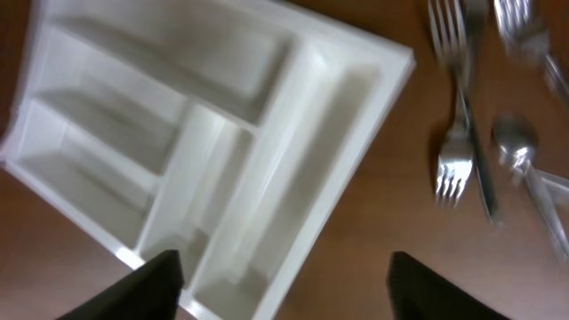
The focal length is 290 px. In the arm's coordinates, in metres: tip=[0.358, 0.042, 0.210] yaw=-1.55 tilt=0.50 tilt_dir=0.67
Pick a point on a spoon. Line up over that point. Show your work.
Spoon: pixel (514, 132)
Going straight down, the gripper lands at: (348, 186)
Gap right in the picture ≈ 0.141 m
Gap up in the picture ≈ 0.054 m
Picture right, in the arm's axes = (cos(yaw), sin(yaw)) = (cos(-1.55), sin(-1.55)) = (0.021, -1.000)
Picture up, in the arm's axes = (-sin(yaw), cos(yaw)) = (1.000, 0.021)
Move = gap right × picture right + gap up × picture up = 0.141 × (0.021, -1.000) + 0.054 × (1.000, 0.021) = (0.057, -0.140) m
New position = tip + move = (0.358, 0.042) + (0.057, -0.140) = (0.415, -0.098) m
Length of the move = √(0.057² + (-0.140)²) = 0.151 m
Lined up to begin with (within 0.02 m)? 0.151 ≥ 0.02, so no
